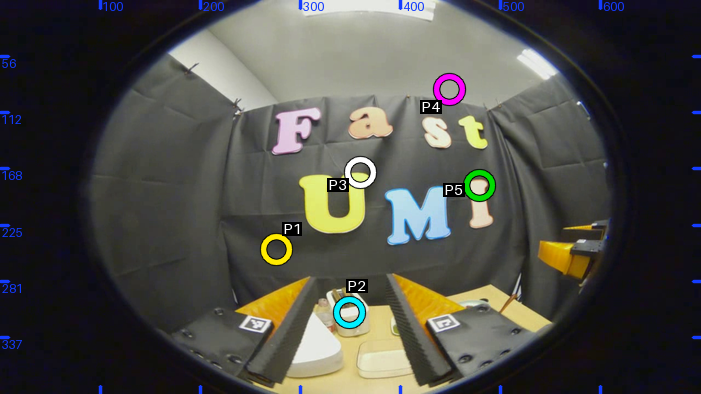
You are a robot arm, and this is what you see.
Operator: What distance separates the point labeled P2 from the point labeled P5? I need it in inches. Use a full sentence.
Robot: The distance from the point labeled P2 to the point labeled P5 is 39.5 inches.
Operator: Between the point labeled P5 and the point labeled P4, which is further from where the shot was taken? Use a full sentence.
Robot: Of the point labeled P4 and the point labeled P5, the more remote from the camera is the point labeled P4.
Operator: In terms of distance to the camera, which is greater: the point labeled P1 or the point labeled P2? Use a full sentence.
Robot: Of the point labeled P1 and the point labeled P2, the one with the larger depth is the point labeled P1.
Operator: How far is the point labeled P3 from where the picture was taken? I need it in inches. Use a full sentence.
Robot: Measured from the camera, the point labeled P3 is 35.7 inches away.
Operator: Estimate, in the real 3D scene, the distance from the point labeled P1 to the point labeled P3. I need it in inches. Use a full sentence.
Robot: The vector from the point labeled P1 to the point labeled P3 has a length of 25.9 inches.
